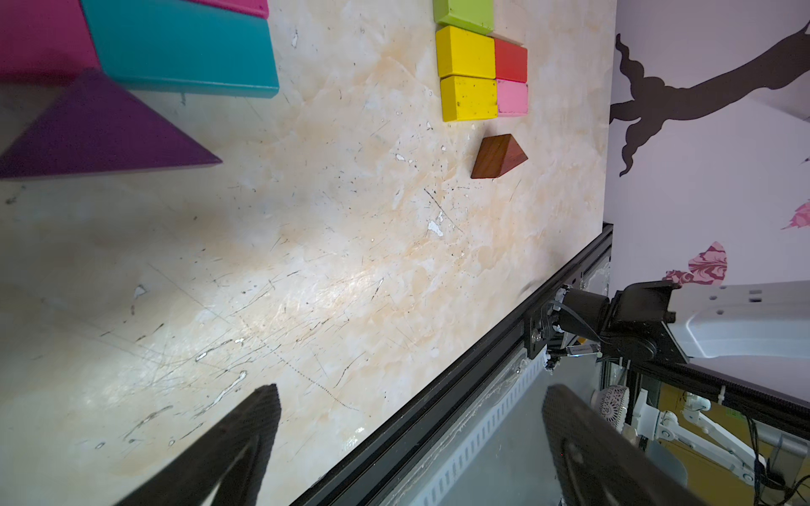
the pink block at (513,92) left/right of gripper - right
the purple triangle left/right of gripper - left
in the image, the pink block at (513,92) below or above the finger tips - above
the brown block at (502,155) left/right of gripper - right
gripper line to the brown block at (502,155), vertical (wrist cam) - 4 centimeters up
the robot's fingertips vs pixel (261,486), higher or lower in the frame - higher
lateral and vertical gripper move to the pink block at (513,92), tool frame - 10 centimeters right and 9 centimeters up
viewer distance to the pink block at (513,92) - 27 centimeters
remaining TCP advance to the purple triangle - 3 centimeters
